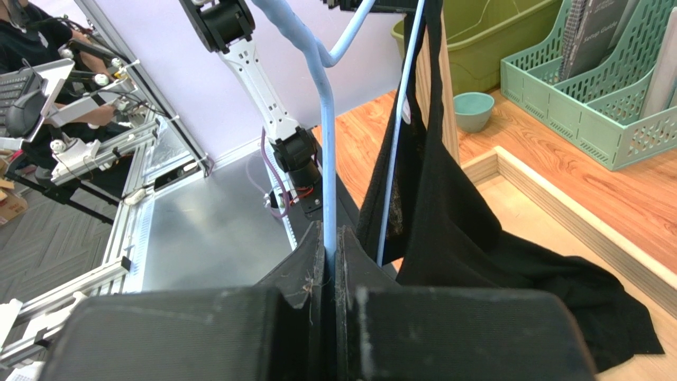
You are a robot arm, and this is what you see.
[INFO] the point at (641, 28) distance from lens: 590 mm
[INFO] nearer the camera, the point at (33, 229) or the point at (109, 45): The point at (109, 45)
[INFO] the point at (295, 116) compared to the point at (66, 183), nearer: The point at (295, 116)
[INFO] the point at (313, 193) vs the point at (82, 163) nearer: The point at (313, 193)
[INFO] Euclidean distance the point at (313, 193) to the point at (641, 28): 672 mm
